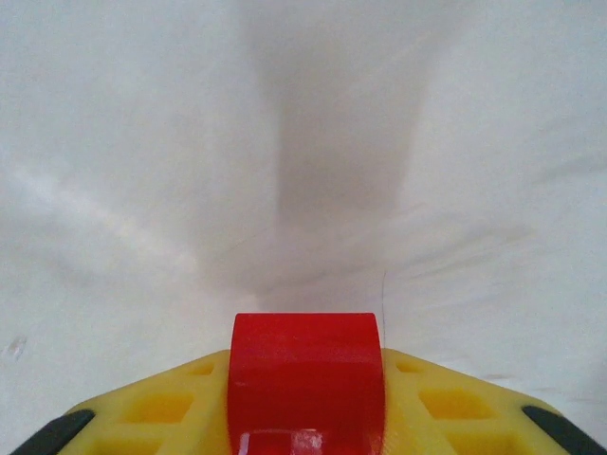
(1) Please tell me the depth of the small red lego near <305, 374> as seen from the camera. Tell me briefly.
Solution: From the viewpoint of this photo, the small red lego near <305, 374> is 0.074 m away.
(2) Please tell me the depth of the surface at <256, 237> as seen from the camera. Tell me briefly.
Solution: From the viewpoint of this photo, the surface at <256, 237> is 0.107 m away.
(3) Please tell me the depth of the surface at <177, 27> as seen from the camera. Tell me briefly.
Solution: From the viewpoint of this photo, the surface at <177, 27> is 0.086 m away.
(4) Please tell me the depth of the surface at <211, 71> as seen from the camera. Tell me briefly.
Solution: From the viewpoint of this photo, the surface at <211, 71> is 0.090 m away.
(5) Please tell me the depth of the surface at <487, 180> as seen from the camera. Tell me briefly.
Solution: From the viewpoint of this photo, the surface at <487, 180> is 0.104 m away.
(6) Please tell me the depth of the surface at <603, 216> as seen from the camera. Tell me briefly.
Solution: From the viewpoint of this photo, the surface at <603, 216> is 0.109 m away.
